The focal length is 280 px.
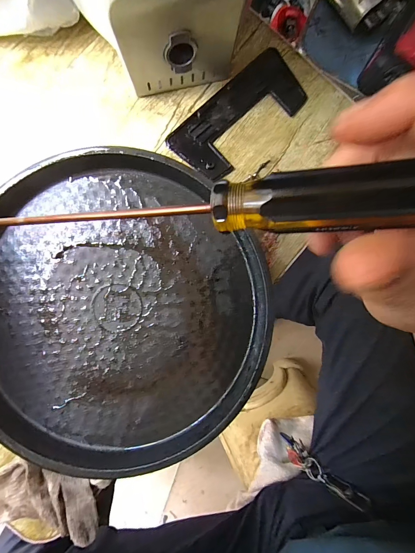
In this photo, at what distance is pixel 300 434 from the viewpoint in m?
0.55

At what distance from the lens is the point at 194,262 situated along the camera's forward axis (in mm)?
287

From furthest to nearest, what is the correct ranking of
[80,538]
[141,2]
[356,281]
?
[80,538] → [141,2] → [356,281]

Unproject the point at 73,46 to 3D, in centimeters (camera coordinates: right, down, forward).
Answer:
(-16.4, -28.1, 34.1)

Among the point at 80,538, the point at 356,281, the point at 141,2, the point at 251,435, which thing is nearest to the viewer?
the point at 356,281

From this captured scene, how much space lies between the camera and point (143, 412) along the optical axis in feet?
0.93

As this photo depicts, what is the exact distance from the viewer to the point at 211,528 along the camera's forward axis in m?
0.43

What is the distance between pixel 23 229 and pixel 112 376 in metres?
0.17

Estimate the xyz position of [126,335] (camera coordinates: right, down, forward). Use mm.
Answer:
(-83, 61, 287)

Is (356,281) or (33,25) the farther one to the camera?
(33,25)

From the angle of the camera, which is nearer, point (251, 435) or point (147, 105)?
point (147, 105)

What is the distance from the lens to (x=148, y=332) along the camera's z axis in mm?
287

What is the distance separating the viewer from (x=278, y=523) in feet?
1.36

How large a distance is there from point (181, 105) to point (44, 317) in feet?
0.96

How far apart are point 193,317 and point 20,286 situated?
0.585 feet

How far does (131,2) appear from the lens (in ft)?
0.74

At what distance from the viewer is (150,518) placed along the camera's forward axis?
0.81 meters

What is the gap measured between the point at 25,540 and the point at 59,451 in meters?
0.17

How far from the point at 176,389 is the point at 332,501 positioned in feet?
1.00

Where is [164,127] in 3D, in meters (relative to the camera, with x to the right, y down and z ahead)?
(-0.053, -0.184, 0.345)

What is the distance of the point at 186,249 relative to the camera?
0.943 ft

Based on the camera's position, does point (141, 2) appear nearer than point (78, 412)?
Yes

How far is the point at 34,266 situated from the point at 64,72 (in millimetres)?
245
